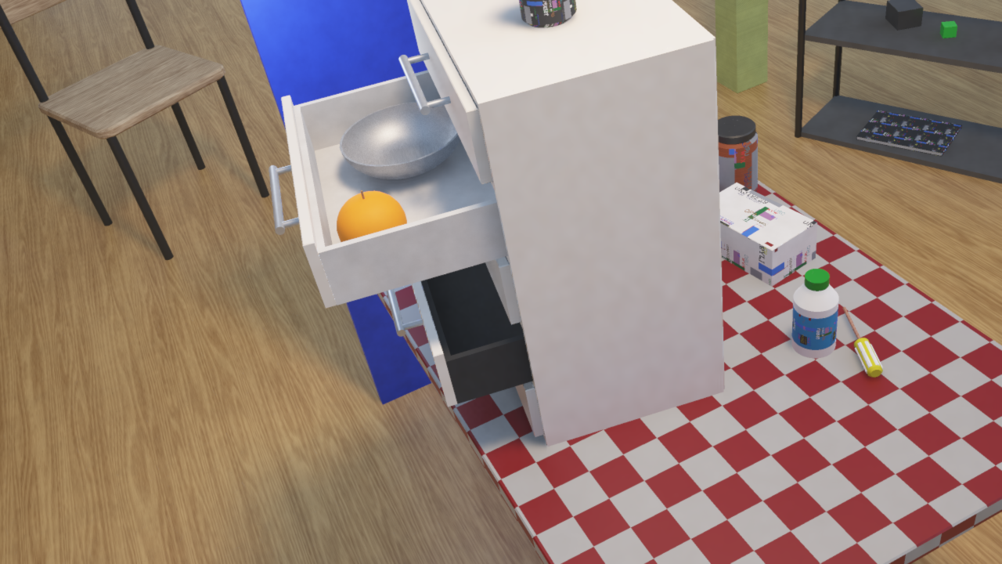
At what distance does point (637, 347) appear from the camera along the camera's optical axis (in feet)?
3.72

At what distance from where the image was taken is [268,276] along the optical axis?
271.5 cm

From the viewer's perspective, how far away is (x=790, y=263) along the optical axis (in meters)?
1.36

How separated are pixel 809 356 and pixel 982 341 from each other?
21.7cm

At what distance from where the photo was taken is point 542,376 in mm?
1122

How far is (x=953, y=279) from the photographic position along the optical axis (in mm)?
2230

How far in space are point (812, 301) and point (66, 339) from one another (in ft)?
7.15

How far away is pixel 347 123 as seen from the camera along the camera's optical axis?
127.0 centimetres

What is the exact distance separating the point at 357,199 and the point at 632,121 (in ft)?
1.01

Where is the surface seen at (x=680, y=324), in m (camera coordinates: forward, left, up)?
(1.129, -0.217, -0.052)

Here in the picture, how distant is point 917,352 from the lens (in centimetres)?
121.5

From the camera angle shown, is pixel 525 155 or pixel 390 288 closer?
pixel 525 155

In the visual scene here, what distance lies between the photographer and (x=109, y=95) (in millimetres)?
2777

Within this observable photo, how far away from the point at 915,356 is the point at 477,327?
0.57 meters

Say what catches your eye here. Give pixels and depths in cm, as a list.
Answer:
- jar (737, 152): 147.6 cm
- box (764, 235): 135.0 cm

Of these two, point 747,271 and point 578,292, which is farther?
point 747,271

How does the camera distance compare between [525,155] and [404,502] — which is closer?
[525,155]

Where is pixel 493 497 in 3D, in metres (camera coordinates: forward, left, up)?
(1.951, 0.016, -0.448)
